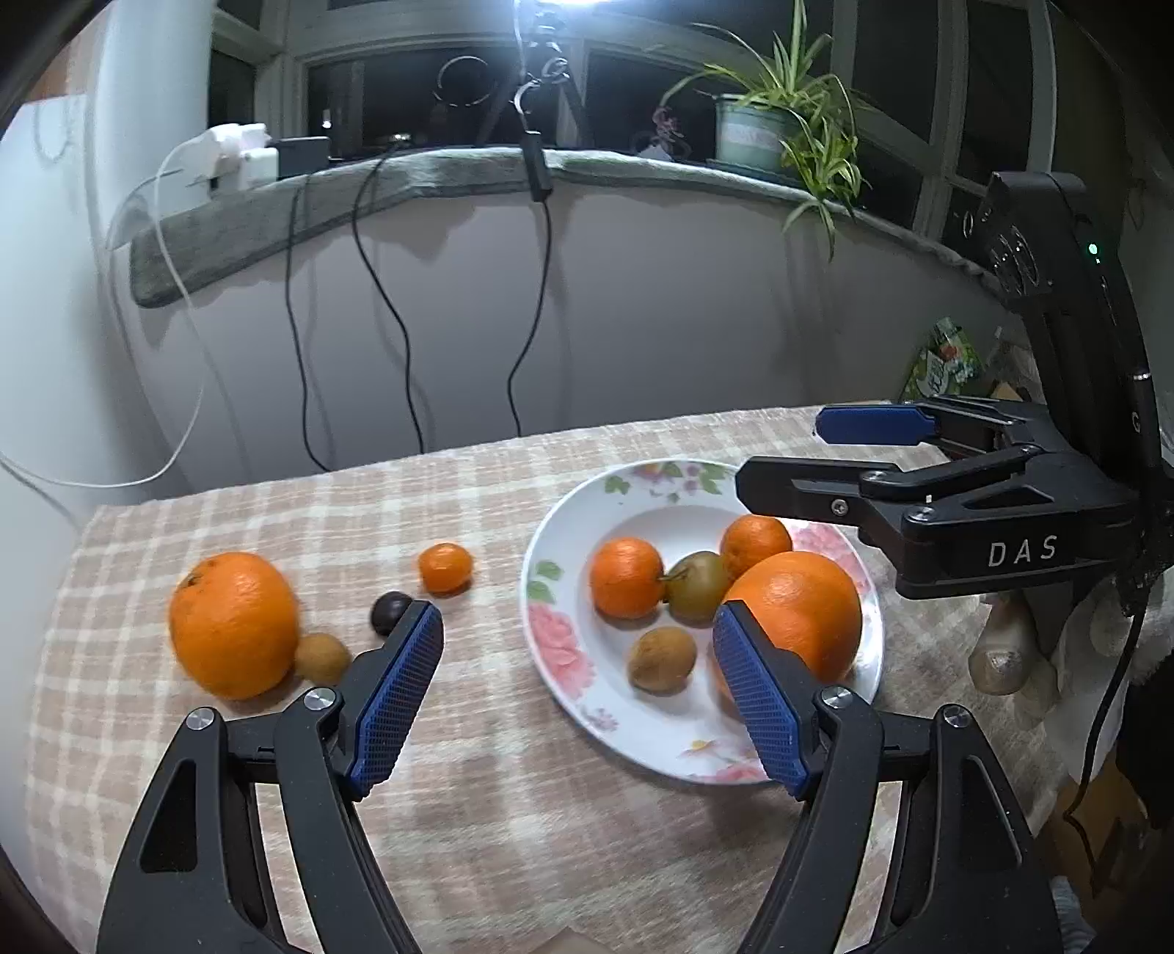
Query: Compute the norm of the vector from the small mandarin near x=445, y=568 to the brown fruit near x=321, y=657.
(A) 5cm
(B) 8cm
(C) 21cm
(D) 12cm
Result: B
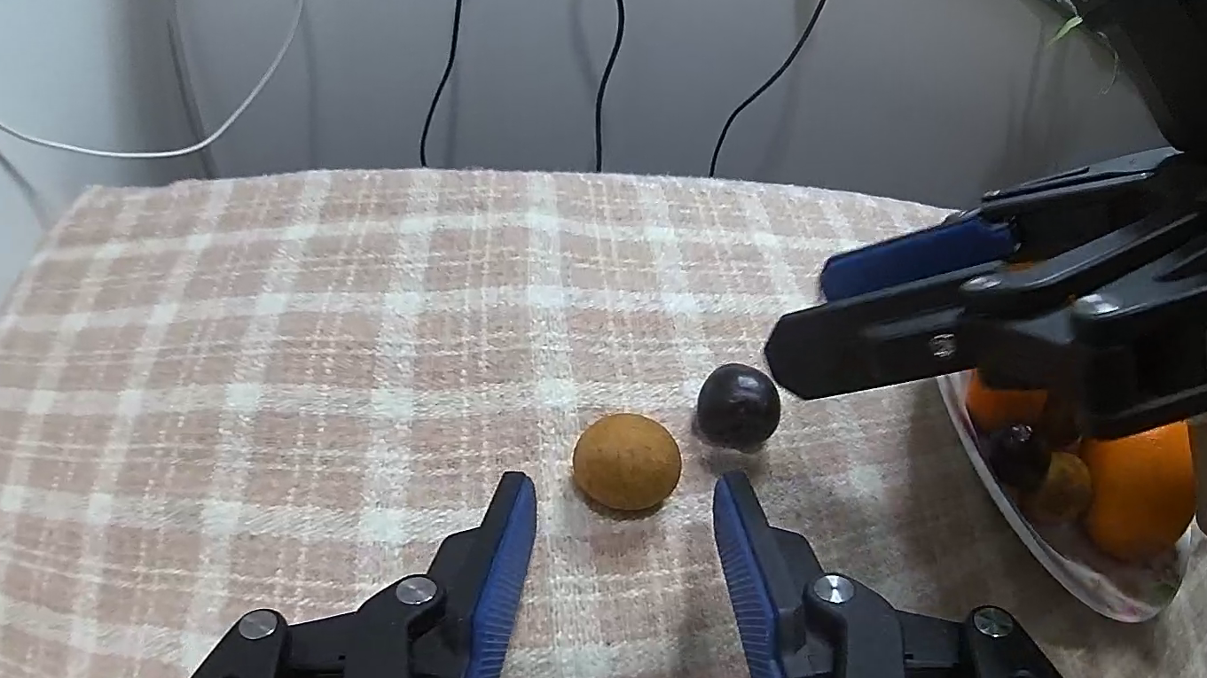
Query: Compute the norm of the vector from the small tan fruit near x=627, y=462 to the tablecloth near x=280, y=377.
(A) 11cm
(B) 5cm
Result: A
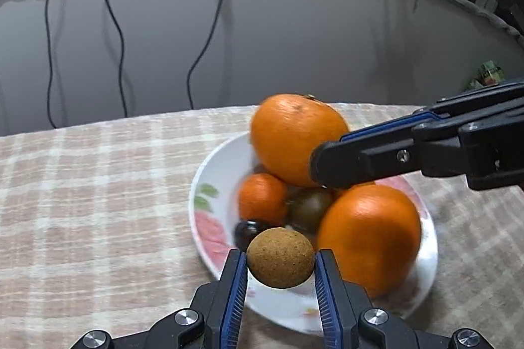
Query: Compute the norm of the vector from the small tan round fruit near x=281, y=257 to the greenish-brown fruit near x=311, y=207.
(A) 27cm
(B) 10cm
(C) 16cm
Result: B
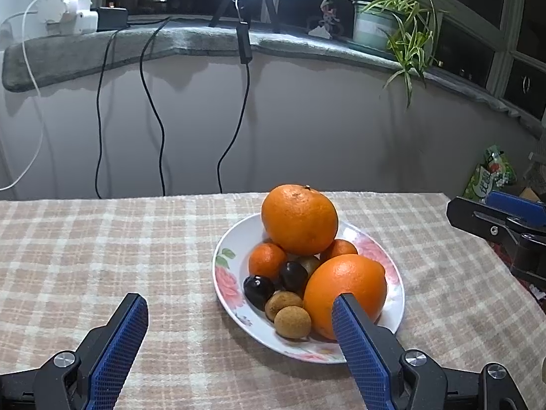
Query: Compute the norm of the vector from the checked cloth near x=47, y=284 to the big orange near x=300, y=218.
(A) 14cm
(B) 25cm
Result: B
